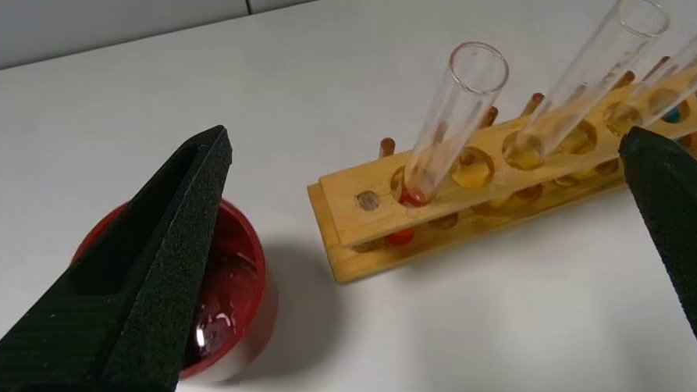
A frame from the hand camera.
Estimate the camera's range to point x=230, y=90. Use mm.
363 millimetres
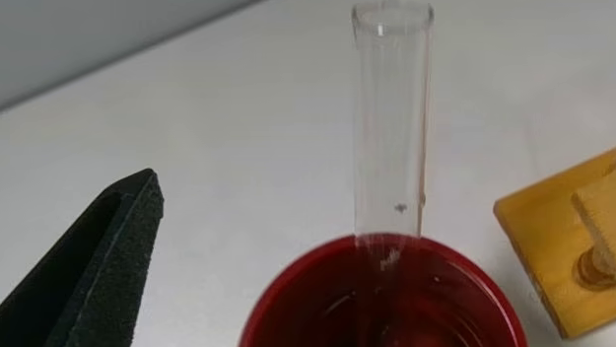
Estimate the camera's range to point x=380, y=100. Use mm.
308 millimetres
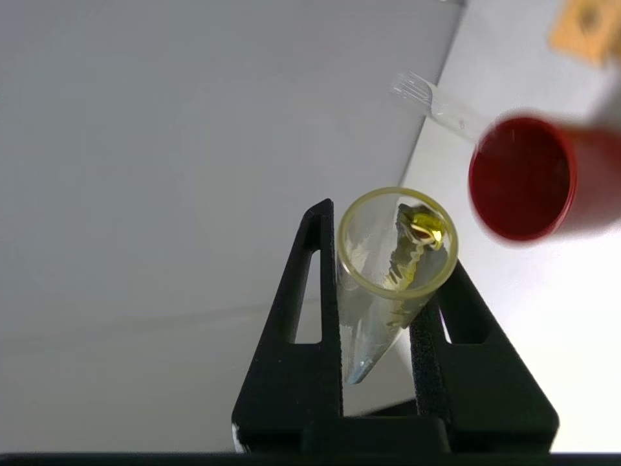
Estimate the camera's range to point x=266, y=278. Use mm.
560 millimetres
